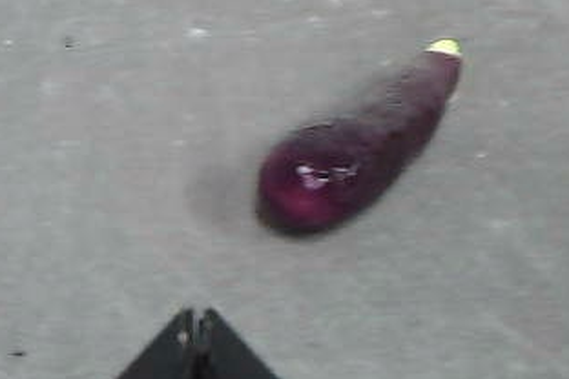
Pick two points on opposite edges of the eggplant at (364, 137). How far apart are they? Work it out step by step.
True size: about 3.4 cm
Opposite edges: (348, 112), (392, 181)
Apparent size = sqrt((392 - 348)^2 + (181 - 112)^2) = 82 px
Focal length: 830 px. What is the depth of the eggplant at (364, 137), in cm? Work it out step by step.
Distance = focal length * true size / apparent size = 830 * 3.4 / 82 = 34.4 cm
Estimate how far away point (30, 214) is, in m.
0.340
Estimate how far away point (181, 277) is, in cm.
31.0
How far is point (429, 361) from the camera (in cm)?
27.7
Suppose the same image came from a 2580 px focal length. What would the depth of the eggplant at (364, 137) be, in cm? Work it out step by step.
Distance = focal length * true size / apparent size = 2580 * 3.4 / 82 = 107.0 cm
